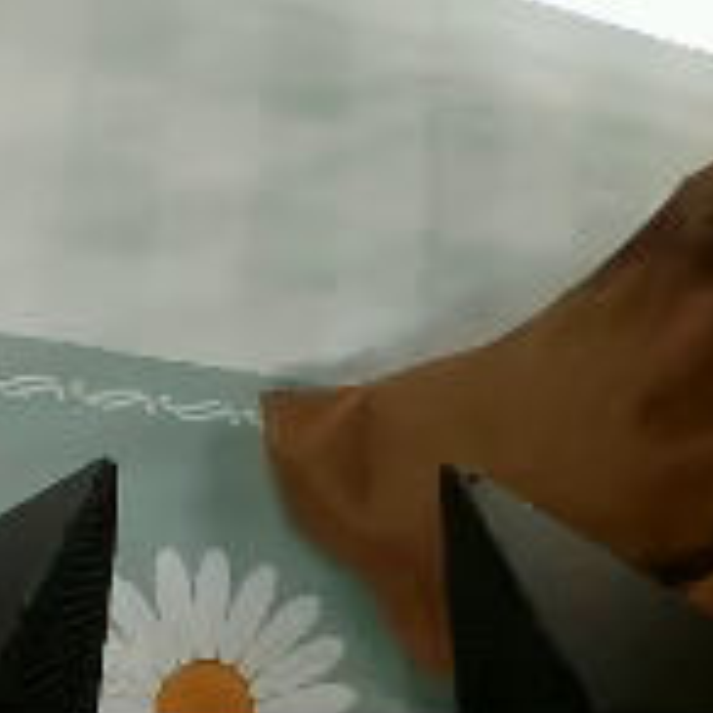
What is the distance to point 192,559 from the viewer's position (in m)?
0.44

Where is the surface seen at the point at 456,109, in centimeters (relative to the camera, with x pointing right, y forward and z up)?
(4.5, 53.3, 11.2)

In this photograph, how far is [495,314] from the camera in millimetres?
518

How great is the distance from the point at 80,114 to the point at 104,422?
0.13 metres

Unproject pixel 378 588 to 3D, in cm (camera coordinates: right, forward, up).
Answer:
(0.9, 46.7, -9.2)

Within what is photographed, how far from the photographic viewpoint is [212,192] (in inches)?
18.92

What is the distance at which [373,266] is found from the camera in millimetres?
501

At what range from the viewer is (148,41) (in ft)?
1.59

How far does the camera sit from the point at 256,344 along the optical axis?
1.553ft

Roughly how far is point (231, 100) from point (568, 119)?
6.48 inches

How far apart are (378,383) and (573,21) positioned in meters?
0.22

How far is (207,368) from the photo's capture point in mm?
463

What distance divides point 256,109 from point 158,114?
0.04 m

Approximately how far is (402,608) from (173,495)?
100 mm

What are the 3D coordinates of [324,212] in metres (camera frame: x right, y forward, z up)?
(-0.014, 0.498, 0.061)

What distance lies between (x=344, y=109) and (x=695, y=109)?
7.38 inches

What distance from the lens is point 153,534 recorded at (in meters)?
0.44

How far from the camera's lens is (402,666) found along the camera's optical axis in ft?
1.53
